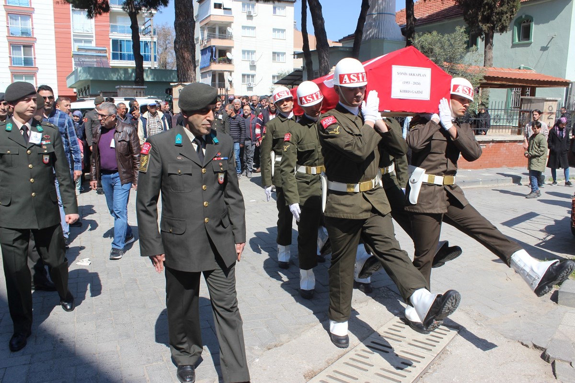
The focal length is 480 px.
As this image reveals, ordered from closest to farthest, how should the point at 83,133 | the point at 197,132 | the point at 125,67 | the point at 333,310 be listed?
the point at 197,132
the point at 333,310
the point at 83,133
the point at 125,67

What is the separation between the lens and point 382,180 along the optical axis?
5.01 m

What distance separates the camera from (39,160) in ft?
14.1

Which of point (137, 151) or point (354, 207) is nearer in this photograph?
point (354, 207)

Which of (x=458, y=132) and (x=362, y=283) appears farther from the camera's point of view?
(x=362, y=283)

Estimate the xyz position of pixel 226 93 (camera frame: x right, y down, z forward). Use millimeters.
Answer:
(-4251, -6906, 33781)

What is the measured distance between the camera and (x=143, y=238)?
333 cm

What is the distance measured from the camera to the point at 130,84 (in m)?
36.8

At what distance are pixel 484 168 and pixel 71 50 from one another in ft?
176

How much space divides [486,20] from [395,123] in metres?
23.4

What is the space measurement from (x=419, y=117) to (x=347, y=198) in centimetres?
138

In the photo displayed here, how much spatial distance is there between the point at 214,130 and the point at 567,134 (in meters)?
12.5

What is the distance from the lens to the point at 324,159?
403 centimetres

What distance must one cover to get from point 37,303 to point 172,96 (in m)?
12.5

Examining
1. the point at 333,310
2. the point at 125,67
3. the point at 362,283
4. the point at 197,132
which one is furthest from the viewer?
the point at 125,67

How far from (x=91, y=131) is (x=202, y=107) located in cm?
906

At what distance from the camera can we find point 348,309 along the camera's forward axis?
13.3 ft

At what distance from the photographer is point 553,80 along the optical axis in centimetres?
2083

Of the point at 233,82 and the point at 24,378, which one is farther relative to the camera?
the point at 233,82

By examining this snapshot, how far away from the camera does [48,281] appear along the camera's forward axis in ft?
17.2

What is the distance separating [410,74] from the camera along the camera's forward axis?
505 cm

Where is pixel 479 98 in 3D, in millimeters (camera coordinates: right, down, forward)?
(7383, -3577, 18484)

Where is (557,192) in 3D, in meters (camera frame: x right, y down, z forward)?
(6.98, 0.02, 12.48)
